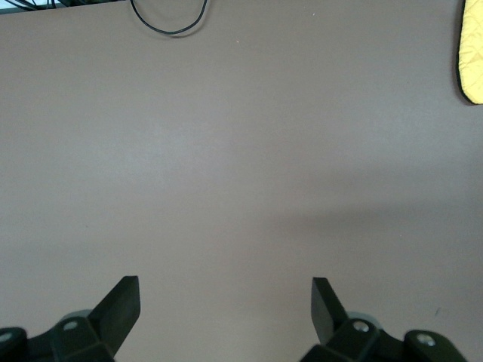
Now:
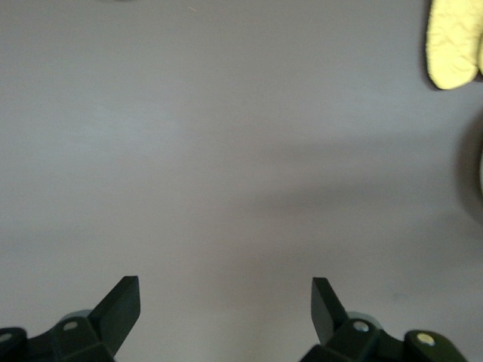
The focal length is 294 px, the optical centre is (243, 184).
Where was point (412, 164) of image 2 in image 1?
[449, 177]
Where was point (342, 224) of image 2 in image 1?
[379, 235]
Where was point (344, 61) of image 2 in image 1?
[376, 81]
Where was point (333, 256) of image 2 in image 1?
[370, 267]
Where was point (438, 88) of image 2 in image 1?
[473, 103]
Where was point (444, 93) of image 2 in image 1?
[478, 107]
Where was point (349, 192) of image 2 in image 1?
[385, 204]
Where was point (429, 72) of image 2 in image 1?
[463, 88]
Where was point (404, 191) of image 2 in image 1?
[442, 204]
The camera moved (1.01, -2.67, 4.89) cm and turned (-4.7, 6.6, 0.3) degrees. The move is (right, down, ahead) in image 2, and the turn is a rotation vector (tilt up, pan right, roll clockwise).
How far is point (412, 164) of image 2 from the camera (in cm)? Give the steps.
Match in image 1: (449, 177)
Lens distortion: small
Corrected for the turn = (449, 177) rotated by (4.7, -6.6, -0.3) degrees = (403, 153)
Shift in y = 153 - 164 = -11 px
Pixels from centre = 153 - 184 = -31 px
Depth = (focal length · move down - pixels from centre · move ahead) / shift = (294 · (-2.67) - (-31) · 4.89) / (-11) = (-784.98 - (-151.59)) / (-11) = -633.39 / (-11) = 57.6 cm
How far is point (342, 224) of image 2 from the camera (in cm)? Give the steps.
Match in image 1: (379, 235)
Lens distortion: small
Corrected for the turn = (379, 235) rotated by (4.7, -6.6, -0.3) degrees = (339, 208)
Shift in y = 208 - 224 = -16 px
Pixels from centre = 208 - 184 = 24 px
Depth = (focal length · move down - pixels from centre · move ahead) / shift = (294 · (-2.67) - 24 · 4.89) / (-16) = (-784.98 - 117.36) / (-16) = -902.34 / (-16) = 56.4 cm
